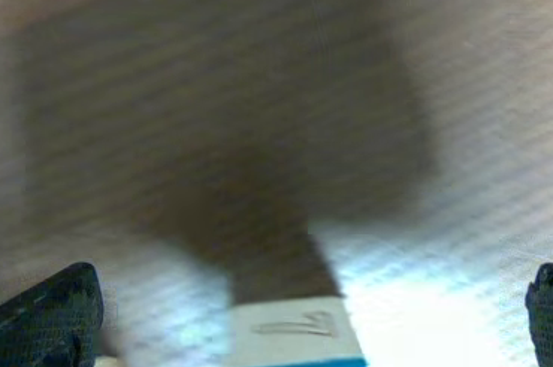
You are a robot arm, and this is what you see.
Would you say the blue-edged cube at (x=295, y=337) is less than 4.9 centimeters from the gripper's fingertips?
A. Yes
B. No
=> A.
